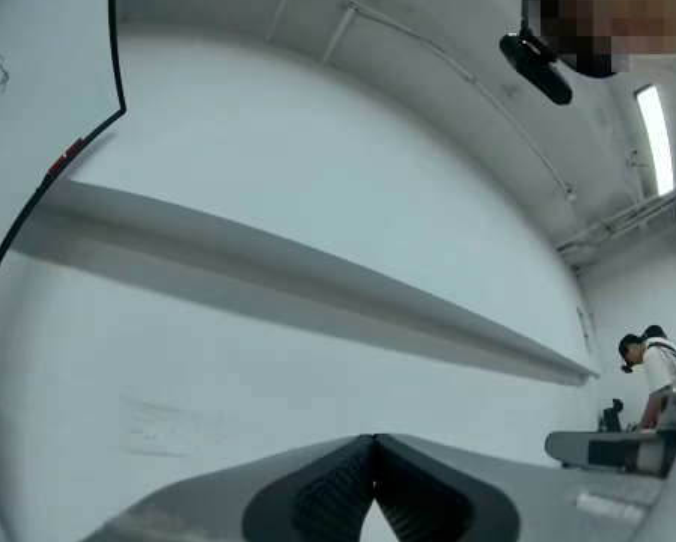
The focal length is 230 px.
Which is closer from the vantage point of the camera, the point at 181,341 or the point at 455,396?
the point at 181,341

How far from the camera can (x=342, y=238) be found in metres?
0.597

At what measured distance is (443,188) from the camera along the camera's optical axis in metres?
1.068

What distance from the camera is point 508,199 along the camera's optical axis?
1740 millimetres

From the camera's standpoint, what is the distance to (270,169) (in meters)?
0.616

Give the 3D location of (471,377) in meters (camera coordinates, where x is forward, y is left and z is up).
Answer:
(0.774, -0.557, -0.429)

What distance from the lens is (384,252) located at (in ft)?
2.100

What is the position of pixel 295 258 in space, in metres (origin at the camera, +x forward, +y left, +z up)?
(0.586, 0.107, 0.034)

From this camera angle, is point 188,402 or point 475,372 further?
point 475,372

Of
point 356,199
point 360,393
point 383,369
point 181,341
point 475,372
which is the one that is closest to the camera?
point 181,341

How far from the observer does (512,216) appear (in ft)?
5.158

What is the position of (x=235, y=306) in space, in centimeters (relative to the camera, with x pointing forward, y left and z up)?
(55.9, 26.3, -8.4)

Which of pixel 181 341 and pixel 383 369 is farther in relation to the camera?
pixel 383 369

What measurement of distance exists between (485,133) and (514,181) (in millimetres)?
595

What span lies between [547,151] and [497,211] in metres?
1.169

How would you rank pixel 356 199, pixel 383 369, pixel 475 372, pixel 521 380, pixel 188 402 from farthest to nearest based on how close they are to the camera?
pixel 521 380 > pixel 475 372 > pixel 356 199 > pixel 383 369 > pixel 188 402

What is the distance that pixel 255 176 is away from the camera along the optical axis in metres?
0.581

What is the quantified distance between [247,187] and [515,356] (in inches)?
57.54

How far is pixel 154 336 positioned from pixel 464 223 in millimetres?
1218

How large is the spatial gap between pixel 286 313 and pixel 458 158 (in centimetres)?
164.8

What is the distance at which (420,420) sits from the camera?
1.938 feet

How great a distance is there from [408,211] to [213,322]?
715mm

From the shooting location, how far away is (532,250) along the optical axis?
1464 millimetres
